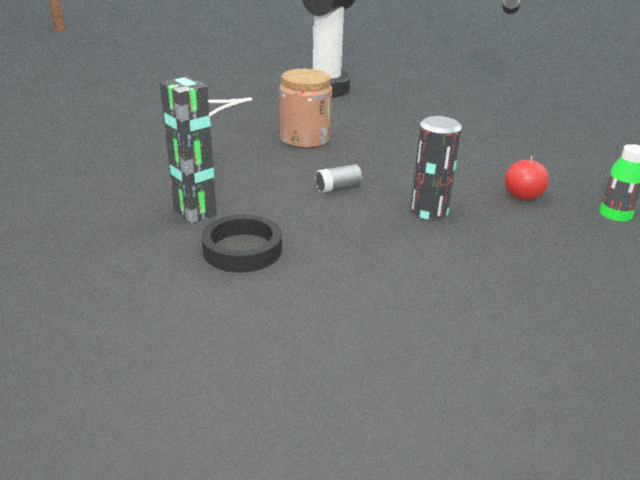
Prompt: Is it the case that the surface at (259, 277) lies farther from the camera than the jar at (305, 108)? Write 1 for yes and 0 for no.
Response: 0

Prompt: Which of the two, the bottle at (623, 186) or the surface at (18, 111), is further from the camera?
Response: surface at (18, 111)

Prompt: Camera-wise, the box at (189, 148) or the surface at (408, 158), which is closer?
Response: box at (189, 148)

